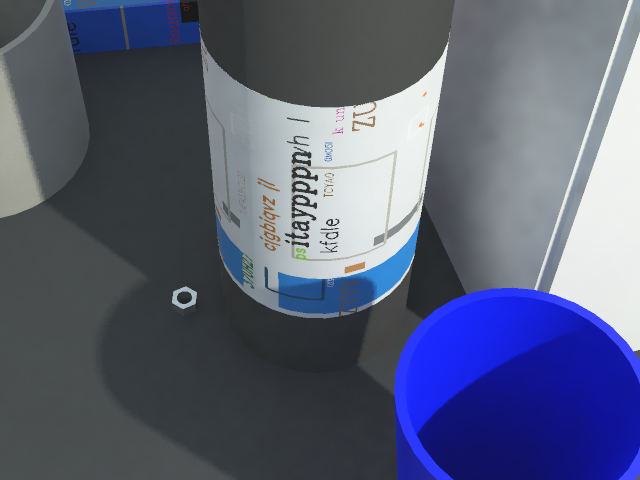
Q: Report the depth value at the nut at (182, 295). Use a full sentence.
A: The nut at (182, 295) lies at roughly 17.4 inches from the camera.
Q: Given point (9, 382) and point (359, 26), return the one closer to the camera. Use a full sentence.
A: Between point (359, 26) and point (9, 382), the nearer to the camera turns out to be point (359, 26).
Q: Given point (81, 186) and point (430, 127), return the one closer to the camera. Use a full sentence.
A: From the camera's viewpoint, the closer of point (81, 186) and point (430, 127) is point (430, 127).
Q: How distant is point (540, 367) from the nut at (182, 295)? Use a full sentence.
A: Between the nut at (182, 295) and point (540, 367), the distance is 6.5 inches.
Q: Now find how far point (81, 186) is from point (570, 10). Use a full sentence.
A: distance from point (570, 10) to point (81, 186) is roughly 9.9 inches
